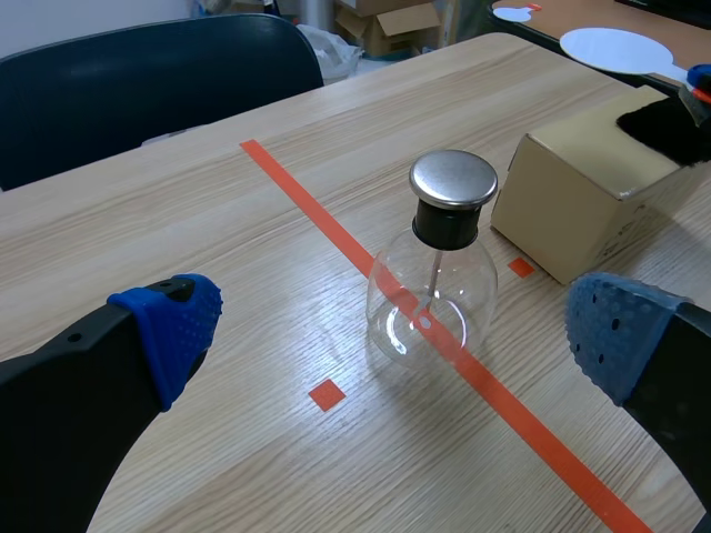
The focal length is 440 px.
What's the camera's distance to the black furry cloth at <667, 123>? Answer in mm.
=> 364
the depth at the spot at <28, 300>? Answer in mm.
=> 364
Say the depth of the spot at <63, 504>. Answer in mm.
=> 69
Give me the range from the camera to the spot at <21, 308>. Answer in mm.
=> 359
